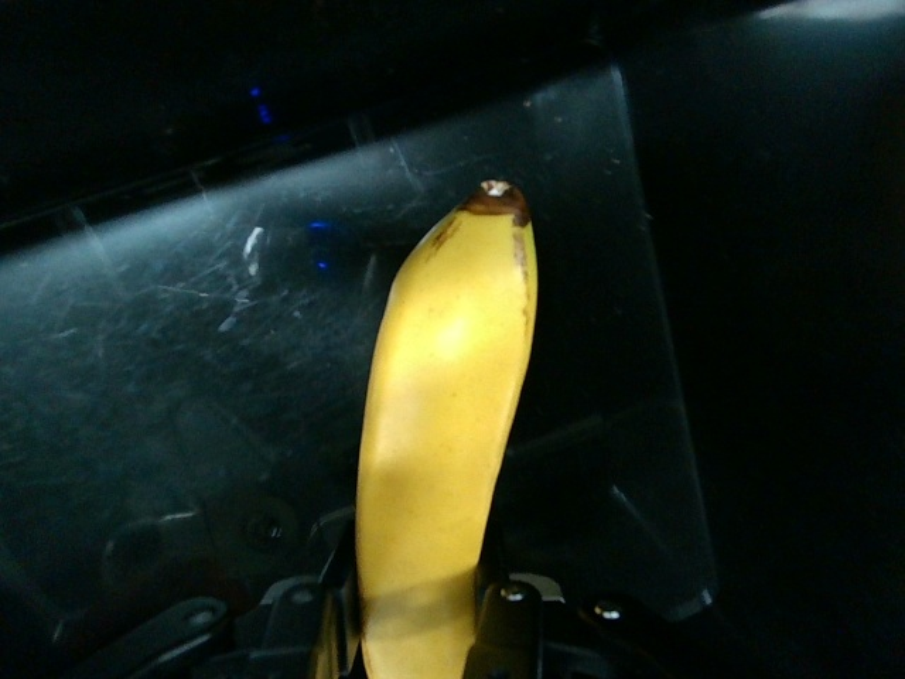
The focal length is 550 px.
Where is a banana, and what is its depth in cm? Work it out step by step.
Location: (457, 328)
Opposite edges: (365, 415), (506, 443)
Size in pixels = √((506 − 365)² + (443 − 415)²) = 144 px
Physical size ≈ 3.3 cm
Distance from the camera = focal length × physical size ÷ size in pixels = 550 × 3.3 ÷ 144 = 12.6 cm
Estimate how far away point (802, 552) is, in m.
0.175
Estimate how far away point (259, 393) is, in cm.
16.6
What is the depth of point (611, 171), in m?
0.170
